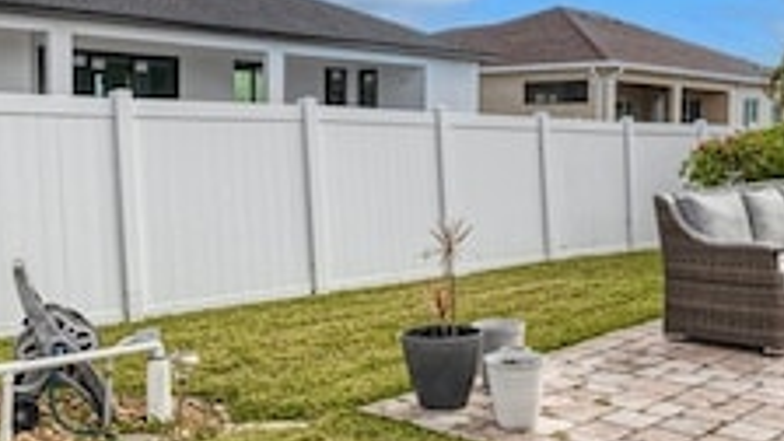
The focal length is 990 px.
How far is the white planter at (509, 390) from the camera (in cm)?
464.5
